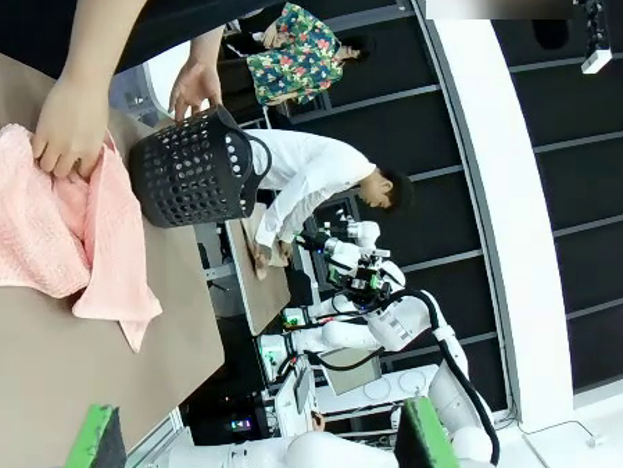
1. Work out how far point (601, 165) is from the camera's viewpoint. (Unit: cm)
431.5 cm
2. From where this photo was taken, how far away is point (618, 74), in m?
4.231 m
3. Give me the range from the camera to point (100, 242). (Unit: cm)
64.4 cm
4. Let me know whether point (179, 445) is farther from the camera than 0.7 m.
Yes
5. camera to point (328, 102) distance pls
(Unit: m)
4.937 m
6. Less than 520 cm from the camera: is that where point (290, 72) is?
Yes
